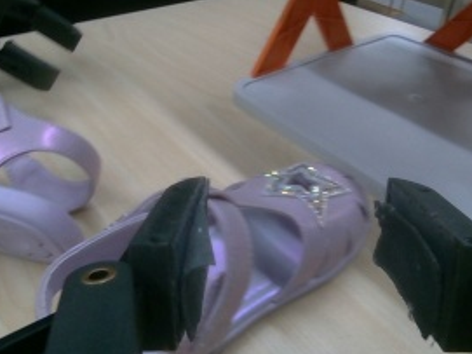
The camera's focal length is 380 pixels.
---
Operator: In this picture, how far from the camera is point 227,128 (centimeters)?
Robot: 31.1 cm
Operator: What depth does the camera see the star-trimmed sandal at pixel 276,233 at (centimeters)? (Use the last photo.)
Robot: 18.5 cm
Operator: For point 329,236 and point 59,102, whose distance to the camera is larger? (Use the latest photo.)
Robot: Point 59,102
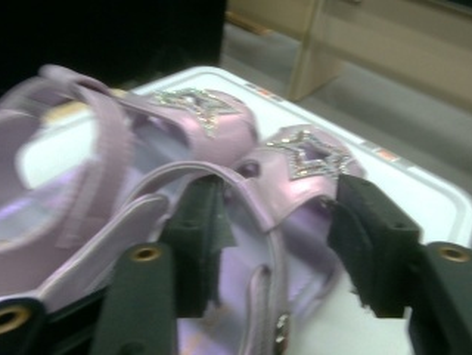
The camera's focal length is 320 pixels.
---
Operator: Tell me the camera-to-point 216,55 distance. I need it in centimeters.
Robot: 137.8 cm
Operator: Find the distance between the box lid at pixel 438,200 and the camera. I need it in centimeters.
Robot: 19.6 cm
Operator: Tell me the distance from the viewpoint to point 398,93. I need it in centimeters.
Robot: 199.0 cm
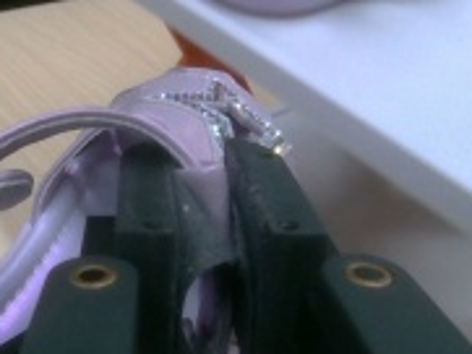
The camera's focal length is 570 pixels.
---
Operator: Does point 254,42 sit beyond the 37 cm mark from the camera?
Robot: No
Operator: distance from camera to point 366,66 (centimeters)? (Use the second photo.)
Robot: 143.1 cm
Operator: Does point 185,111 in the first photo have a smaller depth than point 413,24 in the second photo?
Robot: Yes
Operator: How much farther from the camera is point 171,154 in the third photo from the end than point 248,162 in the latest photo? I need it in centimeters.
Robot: 18.5 cm
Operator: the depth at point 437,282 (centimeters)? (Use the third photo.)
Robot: 37.6 cm
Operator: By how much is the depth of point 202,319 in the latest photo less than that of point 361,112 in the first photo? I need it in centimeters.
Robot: 22.7 cm
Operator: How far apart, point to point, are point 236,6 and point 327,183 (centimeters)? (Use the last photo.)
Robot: 21.7 cm
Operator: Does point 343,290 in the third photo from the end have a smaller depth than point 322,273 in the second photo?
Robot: No
